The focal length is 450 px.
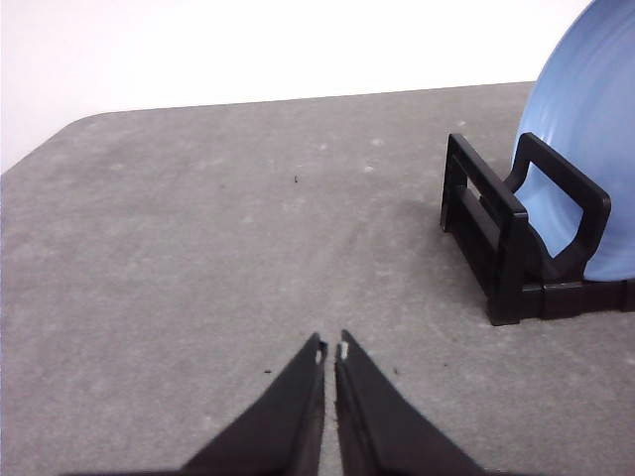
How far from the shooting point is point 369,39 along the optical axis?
2.156 ft

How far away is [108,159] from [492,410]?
511 mm

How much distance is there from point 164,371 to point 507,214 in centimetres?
21.5

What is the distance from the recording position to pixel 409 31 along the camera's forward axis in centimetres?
65.3

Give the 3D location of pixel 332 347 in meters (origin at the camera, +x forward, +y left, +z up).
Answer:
(0.115, -0.001, -0.028)

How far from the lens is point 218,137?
1.934 ft

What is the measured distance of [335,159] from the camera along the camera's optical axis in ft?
1.654

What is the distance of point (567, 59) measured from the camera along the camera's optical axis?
342 mm

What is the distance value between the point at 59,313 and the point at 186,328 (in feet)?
0.319

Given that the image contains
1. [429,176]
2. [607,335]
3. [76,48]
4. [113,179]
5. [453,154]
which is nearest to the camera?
[607,335]

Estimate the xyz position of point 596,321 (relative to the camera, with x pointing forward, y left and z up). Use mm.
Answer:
(275, -162, -51)

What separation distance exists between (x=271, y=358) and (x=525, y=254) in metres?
0.157

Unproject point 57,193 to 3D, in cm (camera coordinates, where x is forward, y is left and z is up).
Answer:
(47.7, 28.8, 4.6)

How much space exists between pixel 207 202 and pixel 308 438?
1.241 ft

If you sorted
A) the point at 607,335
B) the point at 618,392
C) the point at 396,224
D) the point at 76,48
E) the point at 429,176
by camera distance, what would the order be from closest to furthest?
the point at 618,392, the point at 607,335, the point at 396,224, the point at 429,176, the point at 76,48

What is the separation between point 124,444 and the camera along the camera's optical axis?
0.226m

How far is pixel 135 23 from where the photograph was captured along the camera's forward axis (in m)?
0.643

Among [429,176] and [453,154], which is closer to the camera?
[453,154]

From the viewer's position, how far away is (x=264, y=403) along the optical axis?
8.7cm

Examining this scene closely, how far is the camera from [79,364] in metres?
0.274

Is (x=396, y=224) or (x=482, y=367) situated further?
(x=396, y=224)

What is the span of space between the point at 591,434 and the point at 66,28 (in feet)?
2.517
